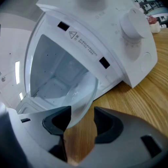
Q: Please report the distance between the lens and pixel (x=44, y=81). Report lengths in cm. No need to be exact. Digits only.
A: 27
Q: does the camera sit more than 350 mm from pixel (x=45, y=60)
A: no
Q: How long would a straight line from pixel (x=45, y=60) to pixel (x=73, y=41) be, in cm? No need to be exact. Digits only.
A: 19
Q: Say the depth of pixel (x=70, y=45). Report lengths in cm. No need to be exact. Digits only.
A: 7
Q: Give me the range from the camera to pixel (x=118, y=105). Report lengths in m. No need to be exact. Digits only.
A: 0.10
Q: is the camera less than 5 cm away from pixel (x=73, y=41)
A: no
